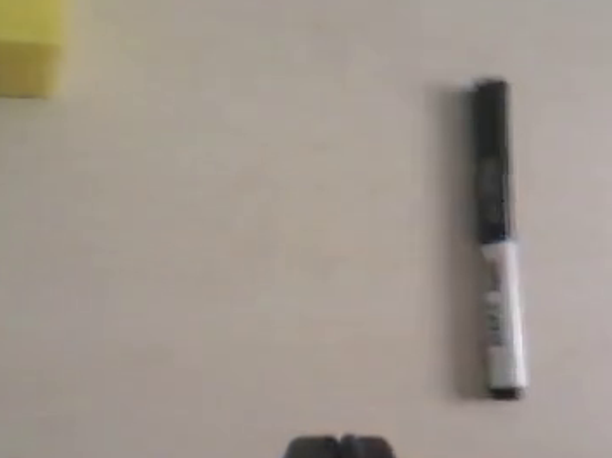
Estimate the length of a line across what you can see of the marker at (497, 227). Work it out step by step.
Physical size ≈ 14.1 cm
Edges: (487, 80), (509, 399)
Size in the image = √((509 − 487)² + (399 − 80)²) = 320 px
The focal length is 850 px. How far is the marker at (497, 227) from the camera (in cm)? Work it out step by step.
Depth = focal length × physical size ÷ size in the image = 850 × 14.1 ÷ 320 = 37.5 cm
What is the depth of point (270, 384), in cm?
33.7
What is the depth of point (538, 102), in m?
0.394
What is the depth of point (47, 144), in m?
0.320
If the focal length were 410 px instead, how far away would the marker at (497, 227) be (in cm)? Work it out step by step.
Depth = focal length × physical size ÷ size in the image = 410 × 14.1 ÷ 320 = 18.1 cm
